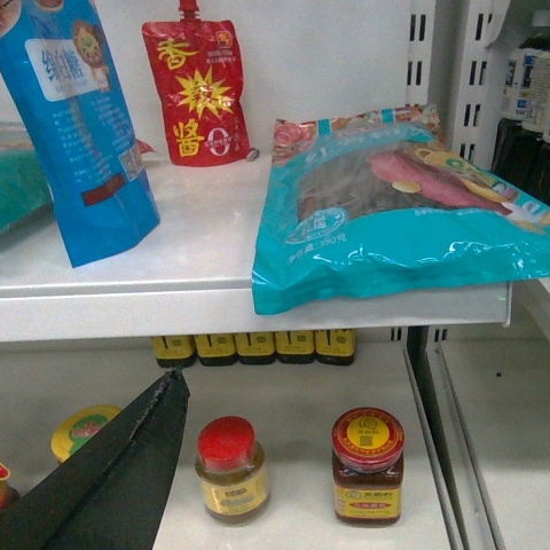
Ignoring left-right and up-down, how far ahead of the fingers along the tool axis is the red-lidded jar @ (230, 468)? 21 centimetres
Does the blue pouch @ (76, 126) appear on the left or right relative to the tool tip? left
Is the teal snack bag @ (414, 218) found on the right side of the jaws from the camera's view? yes
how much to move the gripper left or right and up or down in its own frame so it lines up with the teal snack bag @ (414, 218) right 4 centimetres, then down 4 centimetres
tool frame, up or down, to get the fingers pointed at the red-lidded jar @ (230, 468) down
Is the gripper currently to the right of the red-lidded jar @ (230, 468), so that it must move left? yes
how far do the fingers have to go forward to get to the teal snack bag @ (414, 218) 19 centimetres
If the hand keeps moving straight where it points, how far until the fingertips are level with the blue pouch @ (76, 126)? 22 centimetres
